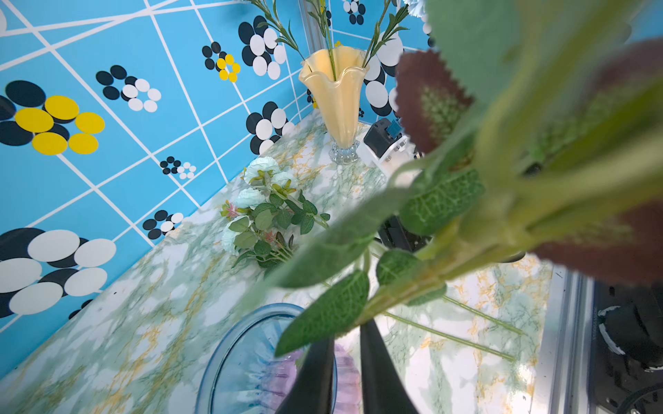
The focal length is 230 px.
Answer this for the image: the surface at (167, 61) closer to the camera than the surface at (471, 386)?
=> No
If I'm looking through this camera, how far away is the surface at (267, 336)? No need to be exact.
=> Approx. 198 mm
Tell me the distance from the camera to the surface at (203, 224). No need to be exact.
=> Approx. 544 mm
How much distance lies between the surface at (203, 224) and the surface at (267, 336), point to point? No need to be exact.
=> Approx. 438 mm
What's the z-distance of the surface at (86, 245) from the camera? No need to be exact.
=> Approx. 435 mm
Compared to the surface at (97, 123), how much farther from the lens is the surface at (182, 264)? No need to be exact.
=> Approx. 96 mm
